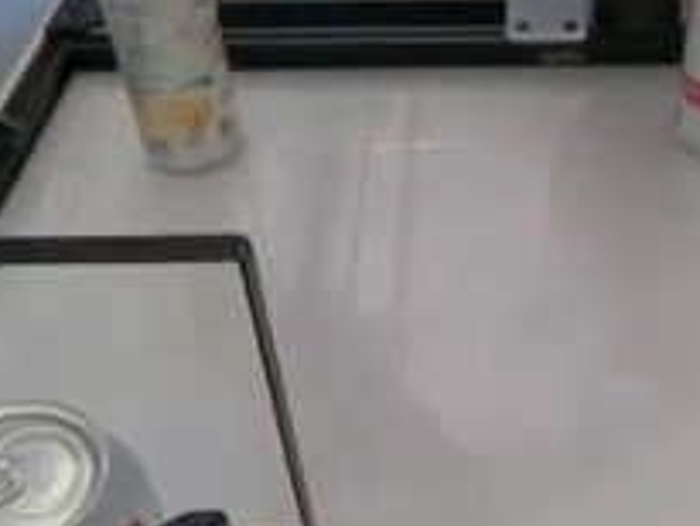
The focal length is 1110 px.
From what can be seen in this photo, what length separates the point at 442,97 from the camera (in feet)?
2.339

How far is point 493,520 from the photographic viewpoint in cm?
45.6

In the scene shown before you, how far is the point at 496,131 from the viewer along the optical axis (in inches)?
26.67

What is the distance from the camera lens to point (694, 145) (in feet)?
2.081

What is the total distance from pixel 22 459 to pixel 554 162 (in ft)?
1.439

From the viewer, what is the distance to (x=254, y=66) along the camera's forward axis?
75.7cm

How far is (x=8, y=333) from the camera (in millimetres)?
580

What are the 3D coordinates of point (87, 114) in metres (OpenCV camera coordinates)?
(-0.160, -0.091, 0.731)

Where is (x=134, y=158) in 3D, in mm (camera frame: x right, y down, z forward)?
(-124, -60, 689)

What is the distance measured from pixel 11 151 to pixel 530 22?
32.9 centimetres

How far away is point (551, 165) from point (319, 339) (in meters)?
0.189

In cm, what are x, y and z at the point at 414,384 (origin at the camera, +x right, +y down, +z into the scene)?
(3.2, 5.8, 52.3)

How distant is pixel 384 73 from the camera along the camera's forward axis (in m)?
0.740

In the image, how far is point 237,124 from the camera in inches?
27.01

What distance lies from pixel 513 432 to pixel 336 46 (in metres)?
0.341

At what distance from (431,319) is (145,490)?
28.8cm

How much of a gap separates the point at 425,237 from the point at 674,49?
9.15 inches

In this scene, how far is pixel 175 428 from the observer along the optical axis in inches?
20.38
